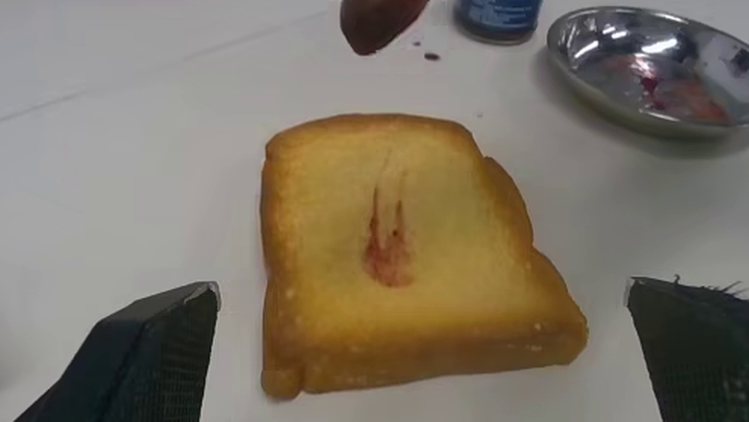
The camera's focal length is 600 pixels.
Camera depth of the bread slice relative to the round steel dish at (x=663, y=73): closer.
the on-screen vertical direction for getting the round steel dish at (x=663, y=73) to the bread slice is down
Moving the bread slice over to the round steel dish at (x=663, y=73) requires a horizontal shift in the frame to the right.
